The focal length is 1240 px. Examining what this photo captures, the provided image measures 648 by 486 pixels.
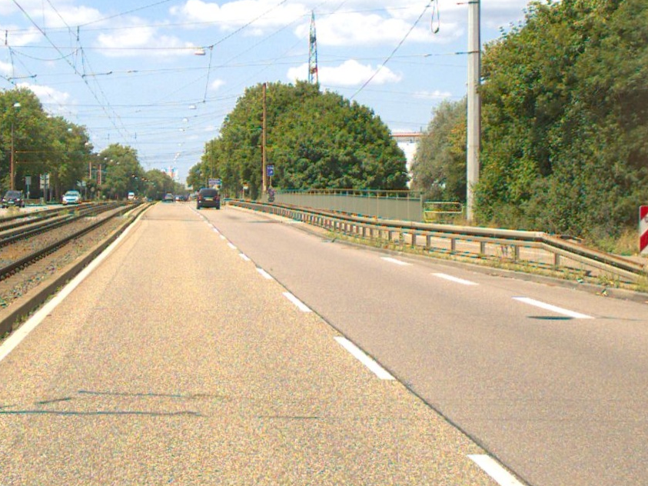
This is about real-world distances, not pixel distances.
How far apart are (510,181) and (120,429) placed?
3146 centimetres

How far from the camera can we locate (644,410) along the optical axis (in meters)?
9.15

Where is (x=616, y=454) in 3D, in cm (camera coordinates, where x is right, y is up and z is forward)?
(169, -117, 755)

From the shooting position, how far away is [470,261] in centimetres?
2778

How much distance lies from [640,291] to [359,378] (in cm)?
1123

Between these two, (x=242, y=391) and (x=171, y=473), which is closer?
(x=171, y=473)

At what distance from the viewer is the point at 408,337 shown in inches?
517

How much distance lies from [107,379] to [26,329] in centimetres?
359

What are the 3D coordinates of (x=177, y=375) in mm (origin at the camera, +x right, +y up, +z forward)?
(-1190, -1033, 10115)

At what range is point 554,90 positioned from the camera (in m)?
34.4

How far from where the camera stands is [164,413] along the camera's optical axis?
8327 millimetres

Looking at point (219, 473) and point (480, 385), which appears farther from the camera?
point (480, 385)

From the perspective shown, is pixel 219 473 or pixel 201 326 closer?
pixel 219 473

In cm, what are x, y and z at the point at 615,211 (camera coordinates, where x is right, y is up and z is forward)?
(691, 74, 3060)

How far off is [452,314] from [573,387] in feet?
19.5

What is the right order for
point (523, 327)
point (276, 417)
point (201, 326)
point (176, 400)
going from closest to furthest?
point (276, 417) → point (176, 400) → point (201, 326) → point (523, 327)

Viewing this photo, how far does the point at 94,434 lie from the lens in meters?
7.53

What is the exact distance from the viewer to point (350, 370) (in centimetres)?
1067

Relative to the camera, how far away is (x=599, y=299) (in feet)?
63.0

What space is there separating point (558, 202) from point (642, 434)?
2551 cm

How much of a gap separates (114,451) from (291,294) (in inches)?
445

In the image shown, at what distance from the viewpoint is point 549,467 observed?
710cm

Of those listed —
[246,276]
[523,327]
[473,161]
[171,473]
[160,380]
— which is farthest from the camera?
[473,161]
